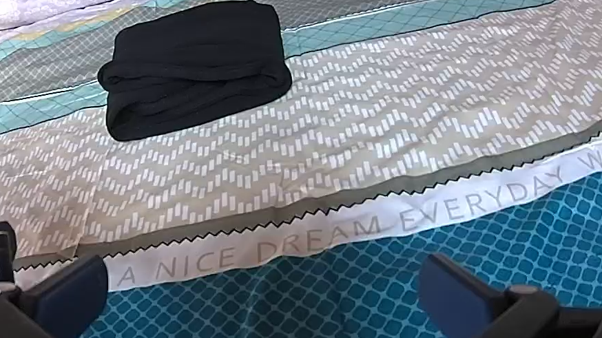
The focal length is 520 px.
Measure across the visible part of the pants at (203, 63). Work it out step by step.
Actual size ≈ 21.0 cm
Endpoints: (107, 92), (282, 41)
Size in pixels = √((282 − 107)² + (92 − 41)²) = 182 px
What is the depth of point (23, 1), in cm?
114.3
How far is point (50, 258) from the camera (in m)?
0.412
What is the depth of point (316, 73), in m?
0.586
